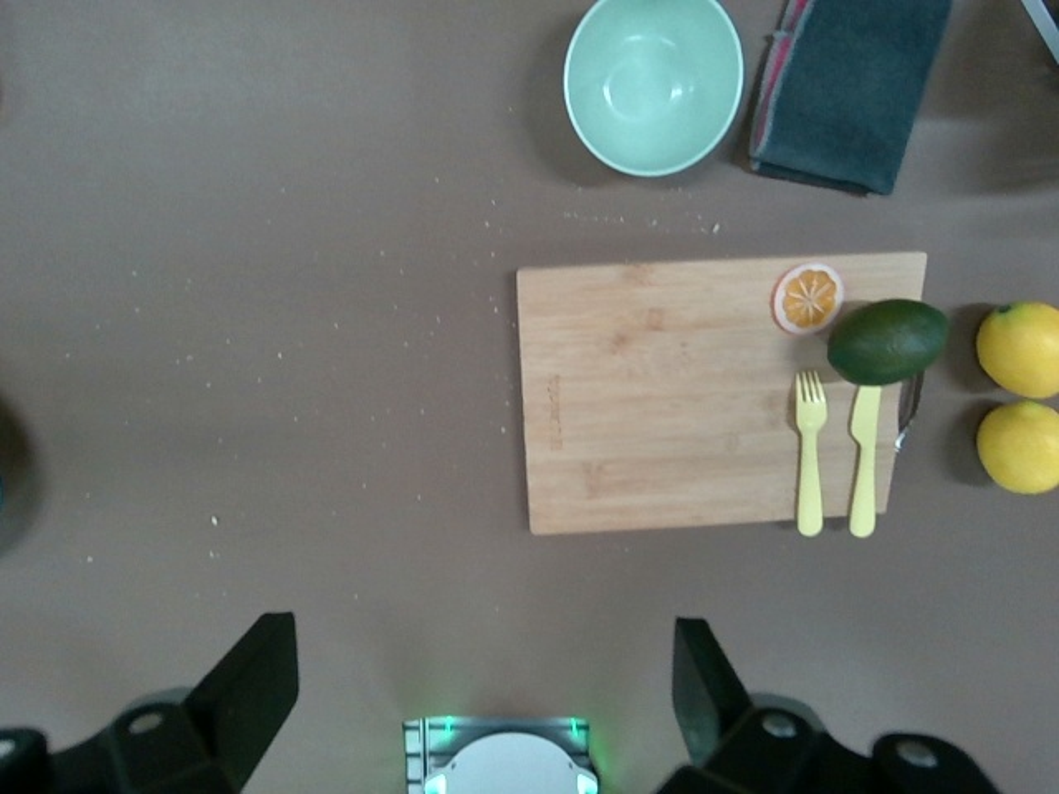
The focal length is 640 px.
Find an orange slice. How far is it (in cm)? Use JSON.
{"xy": [806, 296], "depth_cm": 50.6}
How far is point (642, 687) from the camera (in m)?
0.656
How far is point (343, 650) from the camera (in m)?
0.629
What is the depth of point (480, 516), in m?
0.583
